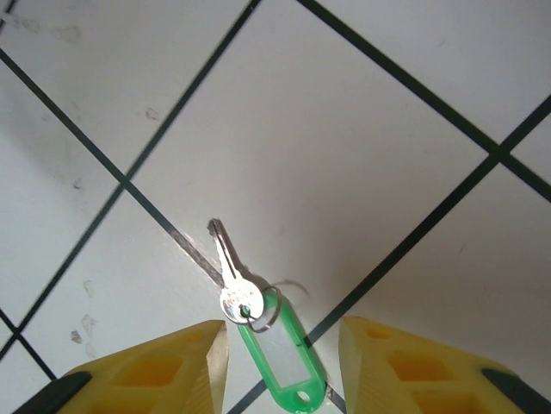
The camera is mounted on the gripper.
depth reading for the point at (107, 57):
0.144 m.
how much farther the point at (19, 324) is than the point at (516, 249):
0.060 m.
Euclidean distance the point at (19, 324) to the point at (287, 92):
0.171 m.
the point at (287, 92) z distance from camera:
0.124 m.
the point at (263, 243) observed depth:
0.130 m.
